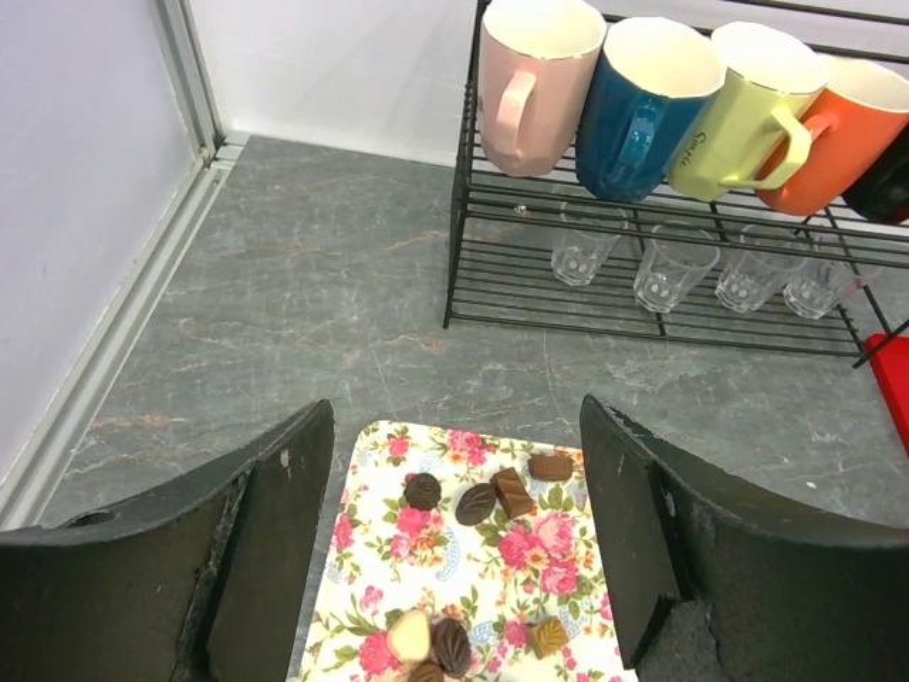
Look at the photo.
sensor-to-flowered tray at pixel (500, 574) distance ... 15.8 inches.
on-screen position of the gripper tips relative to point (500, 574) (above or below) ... Above.
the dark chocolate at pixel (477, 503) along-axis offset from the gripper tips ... 3.7 inches.
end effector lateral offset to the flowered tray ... Right 1.1 inches.
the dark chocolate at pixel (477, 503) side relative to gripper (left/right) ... Right.
